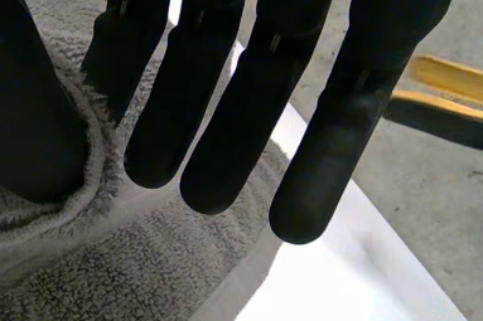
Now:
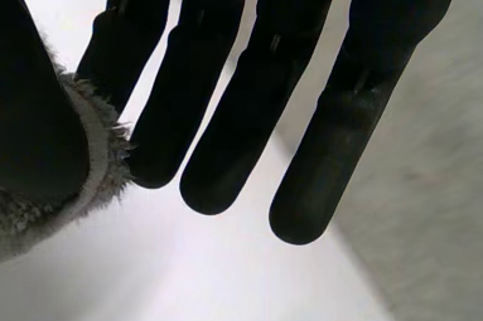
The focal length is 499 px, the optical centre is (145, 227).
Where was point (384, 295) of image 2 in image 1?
[457, 300]
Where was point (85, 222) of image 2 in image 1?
hidden
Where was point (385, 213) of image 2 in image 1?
[449, 214]
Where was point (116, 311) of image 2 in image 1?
[235, 292]
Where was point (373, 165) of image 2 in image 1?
[432, 167]
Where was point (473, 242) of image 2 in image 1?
out of view
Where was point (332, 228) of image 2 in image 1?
[395, 235]
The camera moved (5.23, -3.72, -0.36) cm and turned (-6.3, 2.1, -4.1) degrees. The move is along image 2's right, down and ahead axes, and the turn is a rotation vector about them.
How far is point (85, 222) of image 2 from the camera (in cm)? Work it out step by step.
Match in image 1: hidden, so can't triangulate
Depth ≈ 28.6 cm
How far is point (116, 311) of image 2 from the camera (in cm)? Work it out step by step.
Match in image 1: (235, 292)
Lens distortion: small
Without the rotation = (235, 292) rotated by (6.3, -2.1, 4.1) degrees = (213, 242)
Parallax in x = 213 - 116 = 97 px
Pixels from centre = 213 - 145 = 68 px
Depth = (focal length * move right - pixels from centre * move ahead) / parallax = (499 * 5.23 - 68 * (-0.36)) / 97 = (2609.77 - (-24.48)) / 97 = 2634.25 / 97 = 27.2 cm
